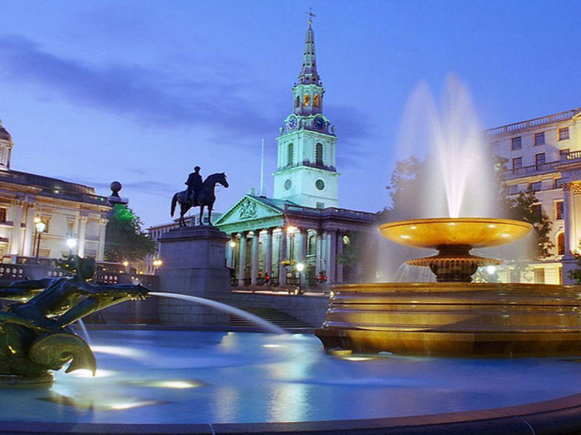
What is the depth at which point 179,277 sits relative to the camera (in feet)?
88.9

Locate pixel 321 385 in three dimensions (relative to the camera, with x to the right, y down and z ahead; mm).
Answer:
(322, 1737, 6567)

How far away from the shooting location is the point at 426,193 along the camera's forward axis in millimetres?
42075

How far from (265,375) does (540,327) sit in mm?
5072

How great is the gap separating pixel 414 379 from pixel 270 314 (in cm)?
2096

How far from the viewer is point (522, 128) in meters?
66.1

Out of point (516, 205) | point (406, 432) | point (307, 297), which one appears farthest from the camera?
point (516, 205)

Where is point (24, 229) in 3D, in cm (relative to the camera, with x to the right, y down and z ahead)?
(-2833, 126, 6729)

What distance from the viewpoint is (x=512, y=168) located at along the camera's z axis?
65.6 m

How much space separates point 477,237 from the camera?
13.1 m

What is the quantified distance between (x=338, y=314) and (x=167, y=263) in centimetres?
1768

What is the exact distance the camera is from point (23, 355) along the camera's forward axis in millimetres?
5785

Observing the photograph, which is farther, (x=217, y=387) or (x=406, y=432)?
(x=217, y=387)

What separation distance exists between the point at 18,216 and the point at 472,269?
6218 cm

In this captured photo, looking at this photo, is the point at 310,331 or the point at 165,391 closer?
the point at 165,391

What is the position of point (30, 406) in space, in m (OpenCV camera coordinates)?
(-1.98, 1.44, 4.79)

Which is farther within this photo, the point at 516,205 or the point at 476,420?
the point at 516,205

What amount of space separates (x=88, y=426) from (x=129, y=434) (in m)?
0.30

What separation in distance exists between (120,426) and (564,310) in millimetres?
8980

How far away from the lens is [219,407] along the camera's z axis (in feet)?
16.5

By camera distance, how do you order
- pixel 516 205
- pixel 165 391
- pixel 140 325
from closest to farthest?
pixel 165 391, pixel 140 325, pixel 516 205

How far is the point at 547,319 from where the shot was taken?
34.0 feet

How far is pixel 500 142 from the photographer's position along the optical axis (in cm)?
6812
